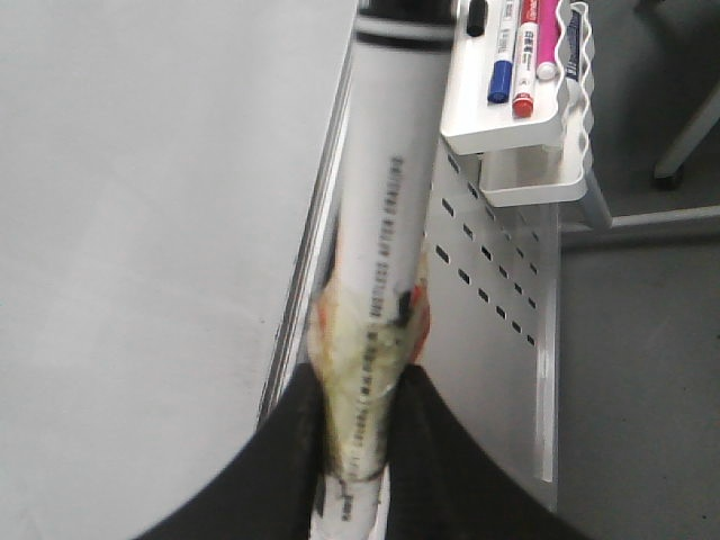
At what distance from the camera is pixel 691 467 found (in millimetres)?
848

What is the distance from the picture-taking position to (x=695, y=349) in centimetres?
91.3

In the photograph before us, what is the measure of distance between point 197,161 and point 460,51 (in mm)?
328

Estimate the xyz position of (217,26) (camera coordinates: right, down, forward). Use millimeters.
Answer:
(-58, -90, 228)

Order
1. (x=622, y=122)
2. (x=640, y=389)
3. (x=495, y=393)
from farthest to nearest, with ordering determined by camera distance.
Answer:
(x=622, y=122) → (x=640, y=389) → (x=495, y=393)

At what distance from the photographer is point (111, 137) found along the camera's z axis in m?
0.182

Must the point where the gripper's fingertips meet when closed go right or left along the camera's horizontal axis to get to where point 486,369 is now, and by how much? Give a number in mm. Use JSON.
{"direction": "right", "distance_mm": 105}

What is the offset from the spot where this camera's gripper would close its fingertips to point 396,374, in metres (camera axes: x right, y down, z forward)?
(0.007, -0.010, -0.014)

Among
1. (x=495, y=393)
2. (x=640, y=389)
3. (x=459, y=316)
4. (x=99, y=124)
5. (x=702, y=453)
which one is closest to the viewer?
(x=99, y=124)

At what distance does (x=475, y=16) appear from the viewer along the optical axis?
0.474 meters

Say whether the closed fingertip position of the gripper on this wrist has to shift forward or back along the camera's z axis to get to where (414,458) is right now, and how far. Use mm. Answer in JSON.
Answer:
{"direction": "back", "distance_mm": 34}

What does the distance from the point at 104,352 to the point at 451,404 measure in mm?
279

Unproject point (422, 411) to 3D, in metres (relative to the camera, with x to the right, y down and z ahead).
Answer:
(0.010, 0.027, 0.092)

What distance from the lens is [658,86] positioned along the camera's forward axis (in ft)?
3.817

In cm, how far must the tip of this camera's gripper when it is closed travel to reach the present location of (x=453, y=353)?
30.5

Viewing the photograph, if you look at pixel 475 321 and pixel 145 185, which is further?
pixel 475 321

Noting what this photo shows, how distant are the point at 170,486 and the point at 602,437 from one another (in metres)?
0.906

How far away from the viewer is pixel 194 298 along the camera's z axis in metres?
0.204

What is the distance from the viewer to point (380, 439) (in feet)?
0.348

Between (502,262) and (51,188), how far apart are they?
42.3cm

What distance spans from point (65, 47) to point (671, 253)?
1052 mm

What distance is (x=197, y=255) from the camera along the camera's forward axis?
0.207 m

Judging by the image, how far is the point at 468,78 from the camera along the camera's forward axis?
1.502 feet

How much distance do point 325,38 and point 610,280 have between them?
904 millimetres

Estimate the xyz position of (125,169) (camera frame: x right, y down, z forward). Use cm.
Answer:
(-7.8, -2.6, 18.5)

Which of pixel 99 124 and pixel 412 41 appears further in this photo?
pixel 99 124
